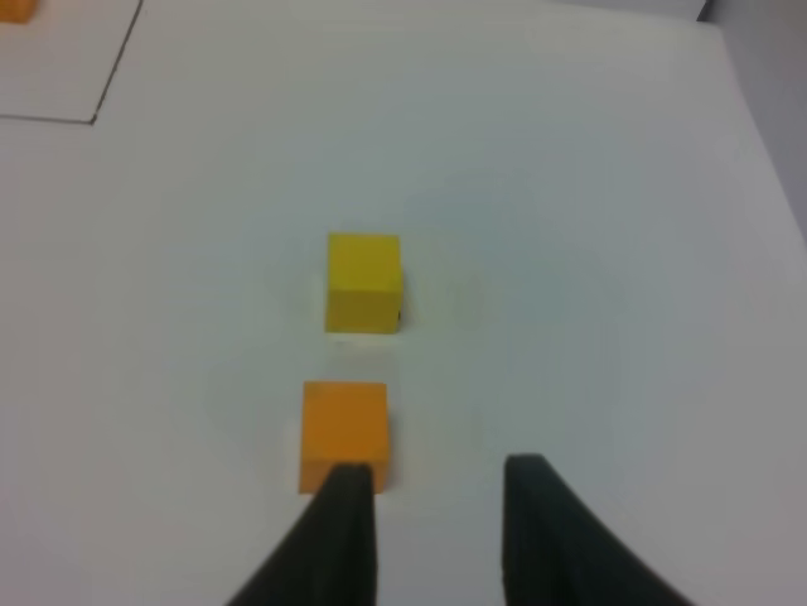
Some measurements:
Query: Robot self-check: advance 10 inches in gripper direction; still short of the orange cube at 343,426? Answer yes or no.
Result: No.
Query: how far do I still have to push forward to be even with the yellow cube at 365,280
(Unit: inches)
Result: 11.0
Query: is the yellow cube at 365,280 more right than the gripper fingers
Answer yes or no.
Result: No.
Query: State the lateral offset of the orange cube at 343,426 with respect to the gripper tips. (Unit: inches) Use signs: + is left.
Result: 1.0
